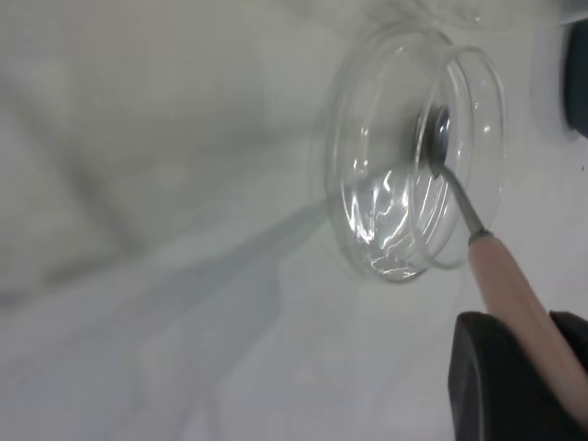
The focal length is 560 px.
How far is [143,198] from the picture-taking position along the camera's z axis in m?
0.13

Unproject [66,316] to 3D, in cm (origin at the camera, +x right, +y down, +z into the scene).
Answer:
(-4.8, 1.8, 11.7)

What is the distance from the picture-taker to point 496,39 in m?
0.27

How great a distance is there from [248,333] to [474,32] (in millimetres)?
168

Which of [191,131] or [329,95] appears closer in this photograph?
[191,131]

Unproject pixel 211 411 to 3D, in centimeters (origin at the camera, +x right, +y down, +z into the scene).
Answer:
(-2.4, 5.0, 15.2)

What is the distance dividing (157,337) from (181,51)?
67 mm

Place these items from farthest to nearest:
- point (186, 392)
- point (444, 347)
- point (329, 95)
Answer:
point (444, 347)
point (329, 95)
point (186, 392)

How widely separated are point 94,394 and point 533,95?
0.27 metres

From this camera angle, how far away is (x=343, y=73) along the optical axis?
178 millimetres

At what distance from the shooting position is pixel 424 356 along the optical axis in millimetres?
253

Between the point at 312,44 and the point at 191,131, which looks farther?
the point at 312,44

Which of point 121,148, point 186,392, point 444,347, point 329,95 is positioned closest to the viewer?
point 121,148

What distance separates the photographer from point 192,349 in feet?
0.47

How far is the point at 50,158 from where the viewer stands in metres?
0.11

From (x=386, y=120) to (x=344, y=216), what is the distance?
0.128 feet

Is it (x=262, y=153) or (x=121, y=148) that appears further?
(x=262, y=153)

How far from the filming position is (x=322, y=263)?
18.4cm

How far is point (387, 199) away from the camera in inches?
8.24

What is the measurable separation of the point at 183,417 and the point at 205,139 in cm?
7.1

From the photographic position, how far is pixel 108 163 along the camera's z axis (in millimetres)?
119

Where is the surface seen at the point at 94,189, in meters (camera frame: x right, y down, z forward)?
(-0.043, -0.008, 0.117)

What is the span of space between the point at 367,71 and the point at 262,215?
6.6cm
